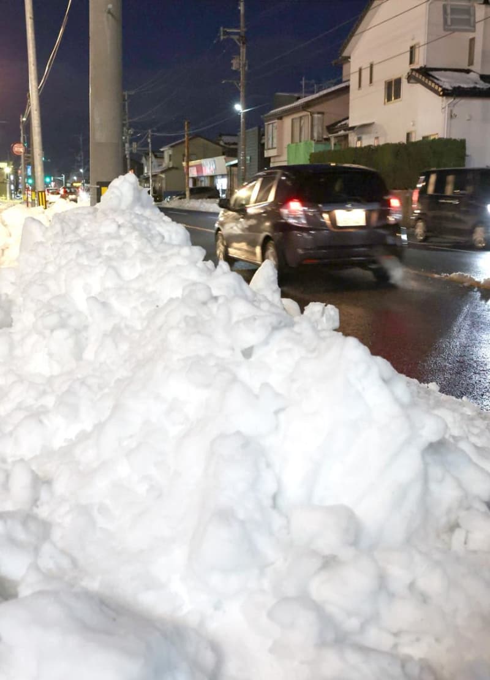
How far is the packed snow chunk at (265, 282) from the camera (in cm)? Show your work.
Opposite edges: (268, 259), (268, 301)
Physical size ≈ 27.8 cm
Apparent size = 301 − 259 = 42 px
Focal length ≈ 700 px
Distance = focal length × physical size ÷ apparent size = 700 × 27.8 ÷ 42 = 463.3 cm
